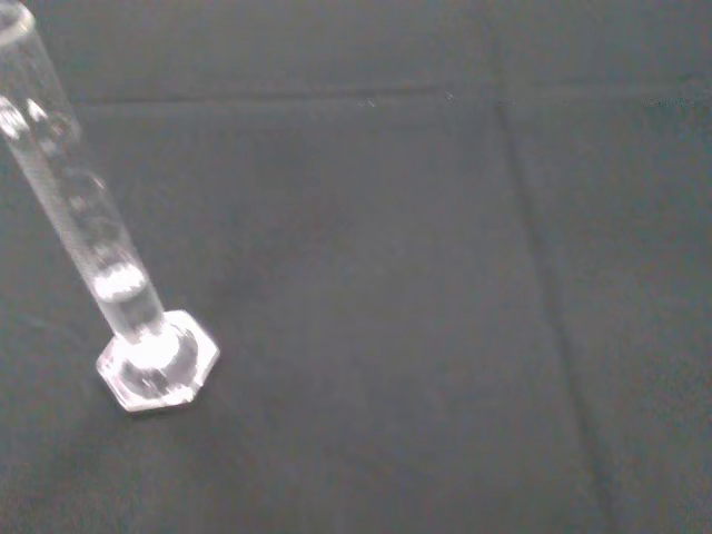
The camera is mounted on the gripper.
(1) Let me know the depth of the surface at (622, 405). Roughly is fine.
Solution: It's roughly 0.34 m from the lens.
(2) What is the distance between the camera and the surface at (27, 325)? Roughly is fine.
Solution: About 0.40 m from the camera.
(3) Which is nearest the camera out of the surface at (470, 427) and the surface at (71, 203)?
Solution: The surface at (71, 203) sits closer.
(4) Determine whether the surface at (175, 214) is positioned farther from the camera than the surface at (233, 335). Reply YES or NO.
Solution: YES.
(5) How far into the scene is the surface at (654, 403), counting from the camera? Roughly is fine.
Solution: About 0.34 m from the camera.
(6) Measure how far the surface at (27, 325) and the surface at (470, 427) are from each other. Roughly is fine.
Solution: My estimate is 0.26 m.
